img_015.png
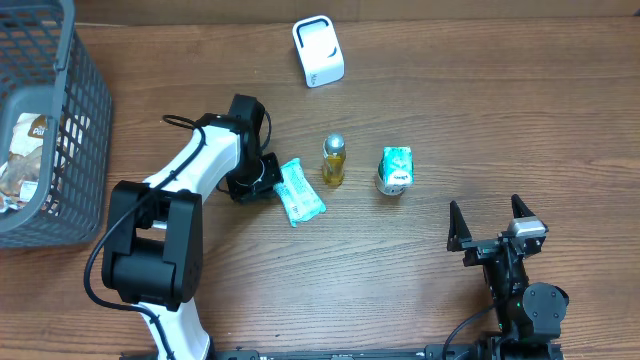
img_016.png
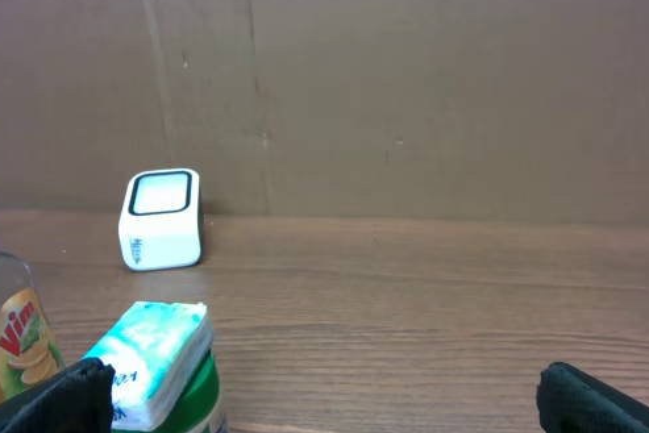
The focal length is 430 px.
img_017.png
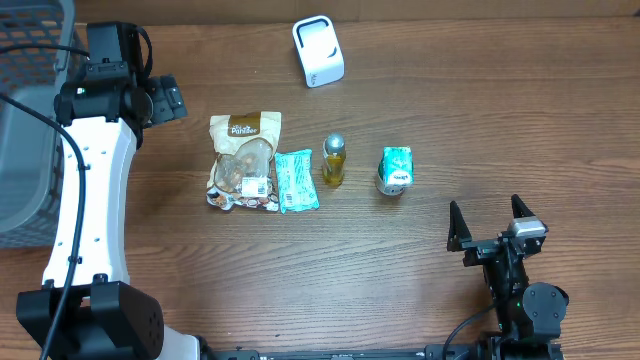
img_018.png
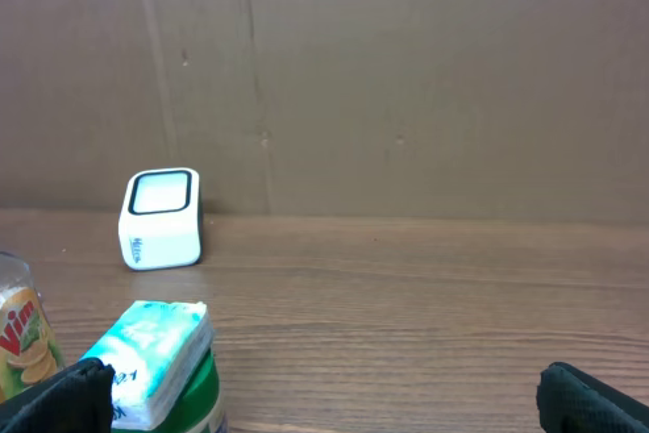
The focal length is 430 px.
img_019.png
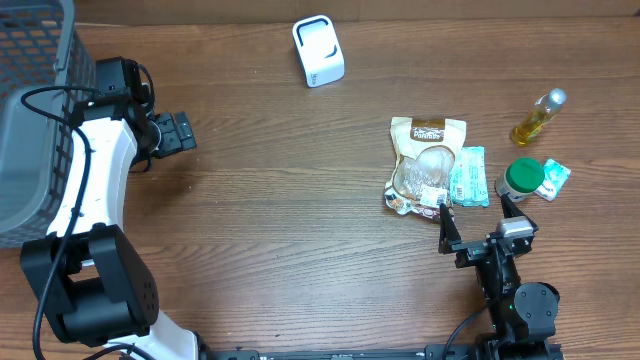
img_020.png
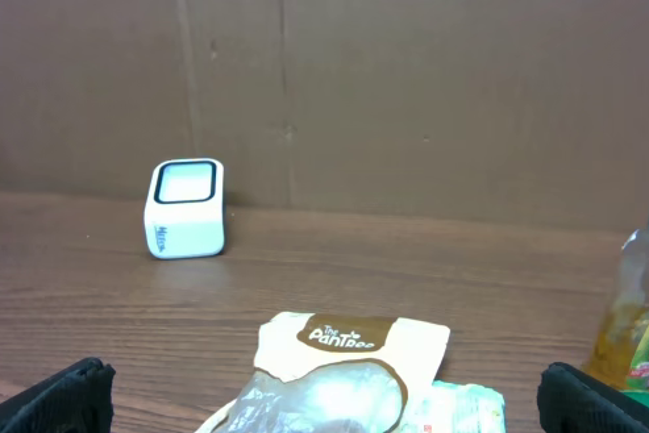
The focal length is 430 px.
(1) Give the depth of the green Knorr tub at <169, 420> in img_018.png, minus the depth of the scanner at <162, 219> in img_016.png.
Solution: -274 millimeters.
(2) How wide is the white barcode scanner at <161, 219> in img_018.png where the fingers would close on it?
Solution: ~93 millimeters.
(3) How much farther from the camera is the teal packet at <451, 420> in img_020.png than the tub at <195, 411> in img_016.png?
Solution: 41 millimeters.
